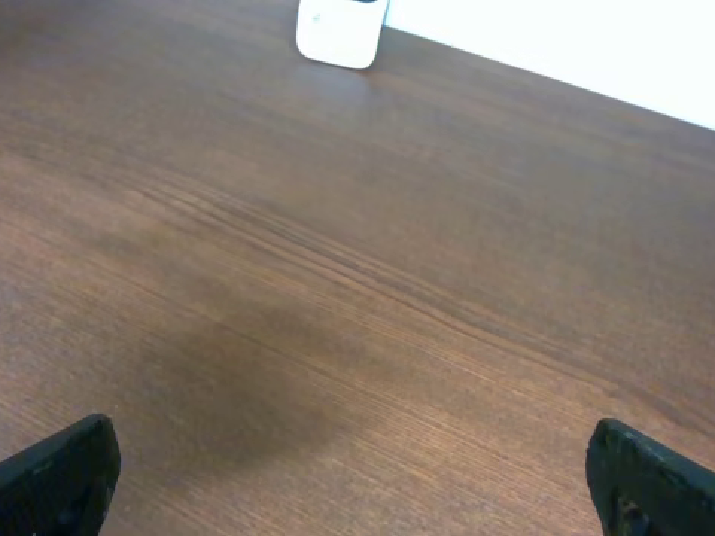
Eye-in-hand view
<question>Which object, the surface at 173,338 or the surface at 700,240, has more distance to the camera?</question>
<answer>surface at 700,240</answer>
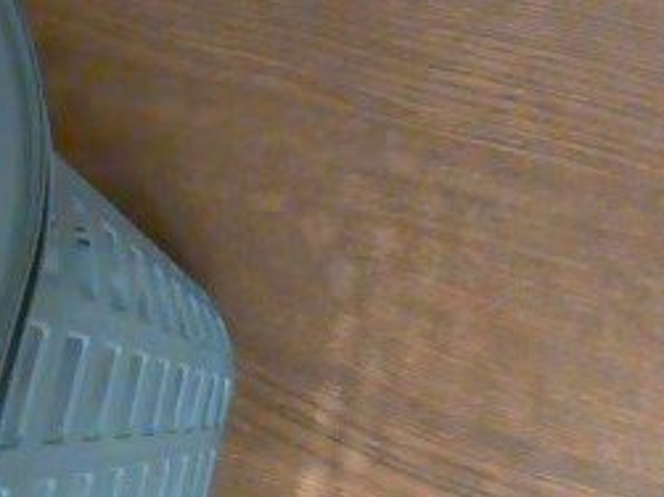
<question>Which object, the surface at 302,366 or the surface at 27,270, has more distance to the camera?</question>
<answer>surface at 302,366</answer>
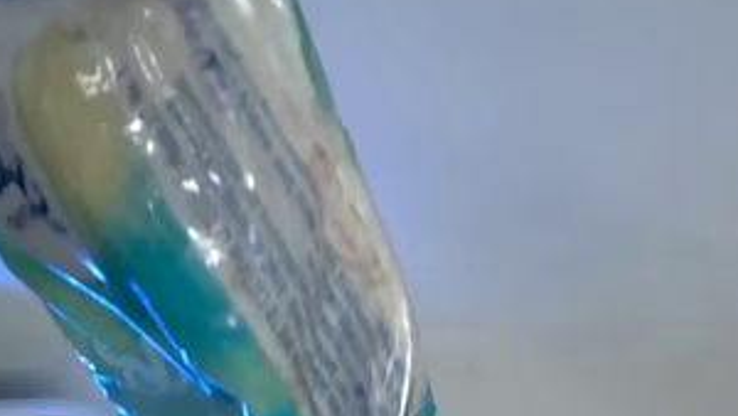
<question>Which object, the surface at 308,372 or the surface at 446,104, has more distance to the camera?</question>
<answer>surface at 446,104</answer>
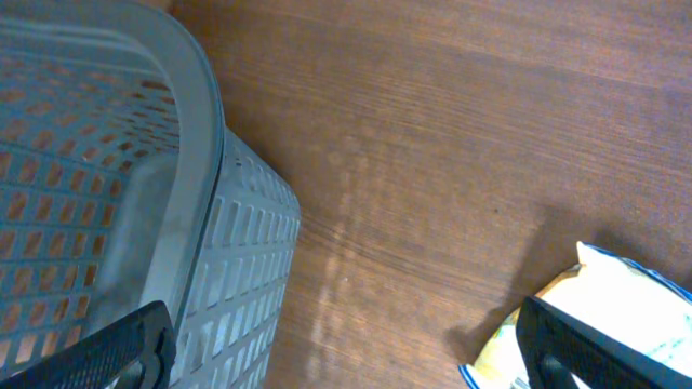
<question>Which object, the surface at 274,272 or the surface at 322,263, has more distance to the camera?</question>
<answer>surface at 322,263</answer>
